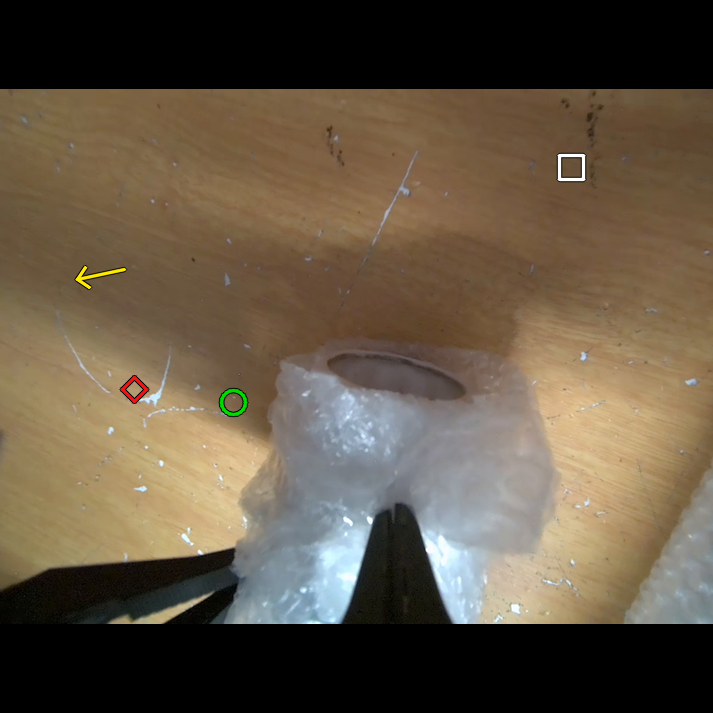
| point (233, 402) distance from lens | 7.8 in. |
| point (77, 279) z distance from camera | 8.5 in. |
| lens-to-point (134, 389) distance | 8.6 in. |
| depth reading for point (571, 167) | 4.9 in. |
